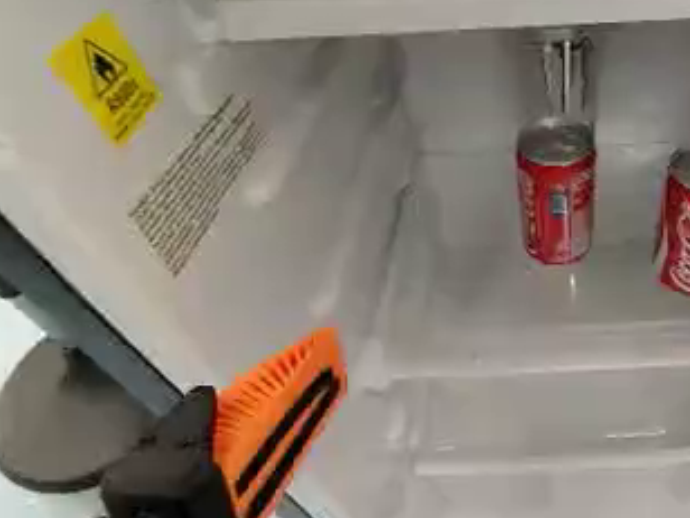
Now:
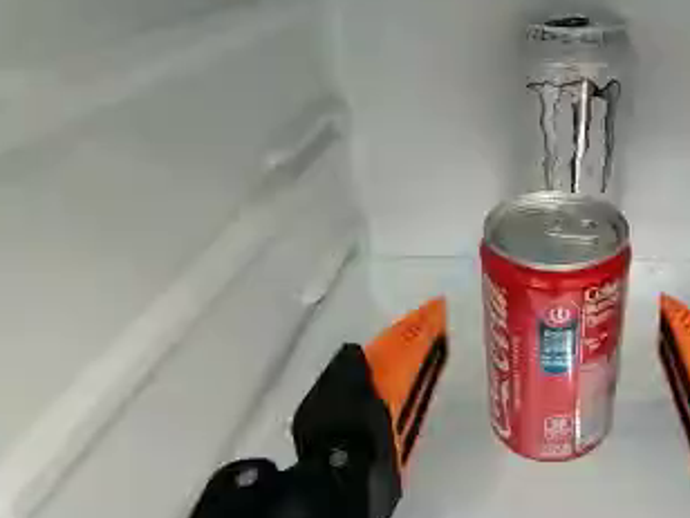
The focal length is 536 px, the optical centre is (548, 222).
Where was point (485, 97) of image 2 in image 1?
[499, 41]
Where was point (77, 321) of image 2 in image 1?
[336, 204]
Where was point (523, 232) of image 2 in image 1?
[537, 144]
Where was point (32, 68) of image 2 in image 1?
[311, 91]
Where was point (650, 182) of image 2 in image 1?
[617, 92]
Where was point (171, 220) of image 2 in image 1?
[351, 150]
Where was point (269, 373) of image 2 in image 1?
[391, 230]
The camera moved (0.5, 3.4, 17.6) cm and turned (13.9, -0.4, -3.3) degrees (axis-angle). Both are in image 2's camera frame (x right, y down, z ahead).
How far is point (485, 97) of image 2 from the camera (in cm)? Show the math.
Match in image 1: (499, 41)
Lens distortion: small
Without the rotation = (499, 41) rotated by (-13.9, 0.4, 3.3) degrees = (511, 175)
Disparity in y = 175 - 97 = 78 px
Pixels from centre = 175 - 222 = -47 px
Depth = (focal length · move down - pixels from centre · move ahead) / disparity = (536 · 3.4 - (-47) · 17.6) / 78 = (1822.4 - (-827.2)) / 78 = 2649.6 / 78 = 34.0 cm
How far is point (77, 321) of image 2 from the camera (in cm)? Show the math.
Match in image 1: (336, 204)
Lens distortion: small
Without the rotation = (336, 204) rotated by (-13.9, 0.4, 3.3) degrees = (334, 323)
Disparity in x = 334 - 77 = 257 px
Pixels from centre = 334 - 548 = -214 px
Depth = (focal length · move right - pixels from centre · move ahead) / disparity = (536 · 0.5 - (-214) · 17.6) / 257 = (268 - (-3766.4)) / 257 = 4034.4 / 257 = 15.7 cm
